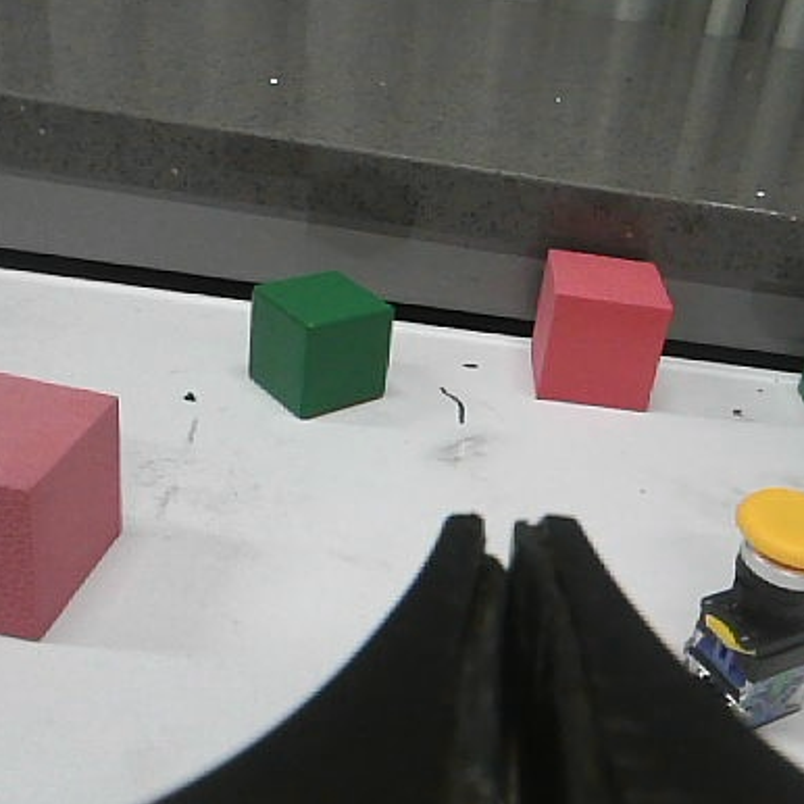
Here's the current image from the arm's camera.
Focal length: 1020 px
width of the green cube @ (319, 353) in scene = 6.5 cm
